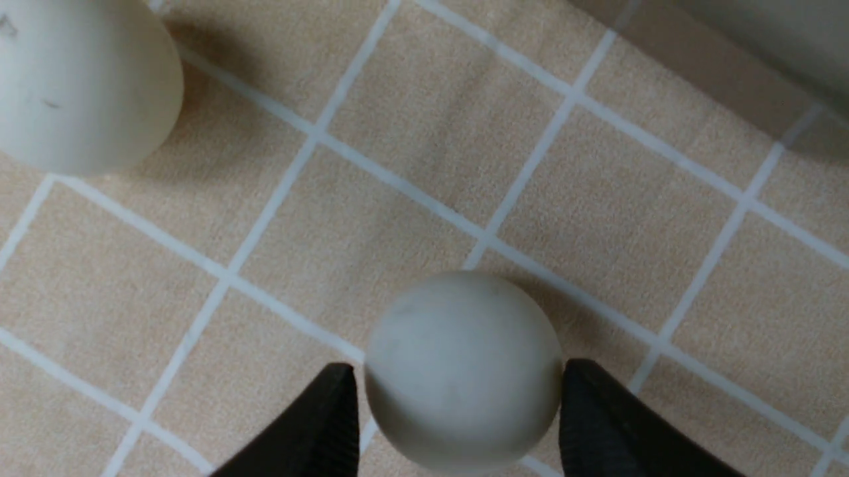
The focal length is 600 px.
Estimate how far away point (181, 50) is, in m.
0.142
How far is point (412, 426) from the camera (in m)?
0.108
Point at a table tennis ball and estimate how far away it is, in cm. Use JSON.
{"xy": [464, 356], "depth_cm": 10.7}
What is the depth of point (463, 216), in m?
0.142
